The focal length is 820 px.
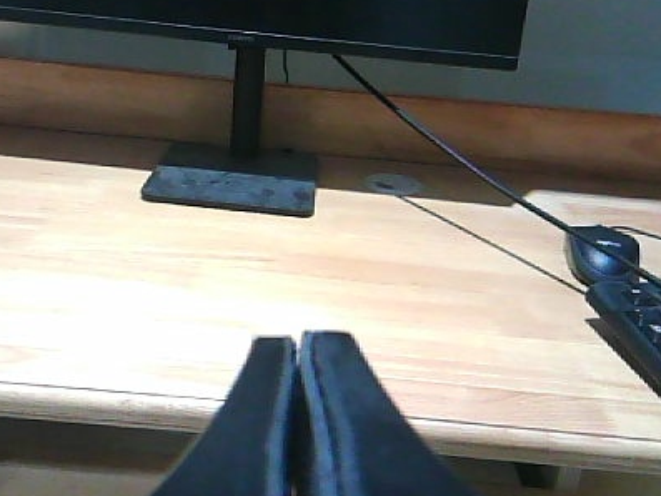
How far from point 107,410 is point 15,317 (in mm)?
123

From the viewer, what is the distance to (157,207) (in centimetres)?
80.0

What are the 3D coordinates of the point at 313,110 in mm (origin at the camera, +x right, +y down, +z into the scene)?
(-19, -167, 993)

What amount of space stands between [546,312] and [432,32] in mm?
315

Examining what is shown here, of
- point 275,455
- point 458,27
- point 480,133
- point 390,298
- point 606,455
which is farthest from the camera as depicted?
point 480,133

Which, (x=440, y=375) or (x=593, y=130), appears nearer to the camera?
(x=440, y=375)

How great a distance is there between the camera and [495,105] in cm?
100.5

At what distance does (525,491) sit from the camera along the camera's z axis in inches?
22.47

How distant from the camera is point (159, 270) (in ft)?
2.229

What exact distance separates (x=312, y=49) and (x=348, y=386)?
0.773 meters

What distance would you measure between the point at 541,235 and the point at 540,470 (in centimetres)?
32.2

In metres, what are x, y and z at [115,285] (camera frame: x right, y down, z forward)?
(-0.168, 0.029, 0.648)

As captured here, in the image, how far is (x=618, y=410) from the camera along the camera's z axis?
1.867 ft

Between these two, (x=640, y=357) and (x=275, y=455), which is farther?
(x=640, y=357)

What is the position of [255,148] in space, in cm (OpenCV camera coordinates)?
(-8.6, -11.5, 94.5)

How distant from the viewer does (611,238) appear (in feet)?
2.478

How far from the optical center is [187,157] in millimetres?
930

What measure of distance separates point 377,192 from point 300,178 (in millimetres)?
85

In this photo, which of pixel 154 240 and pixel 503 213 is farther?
pixel 503 213

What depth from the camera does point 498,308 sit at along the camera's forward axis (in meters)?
0.685

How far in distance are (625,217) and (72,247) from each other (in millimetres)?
580

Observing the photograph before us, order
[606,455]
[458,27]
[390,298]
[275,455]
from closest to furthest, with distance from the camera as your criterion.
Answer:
[275,455] < [606,455] < [390,298] < [458,27]

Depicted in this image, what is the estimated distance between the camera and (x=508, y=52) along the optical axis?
84.2 cm
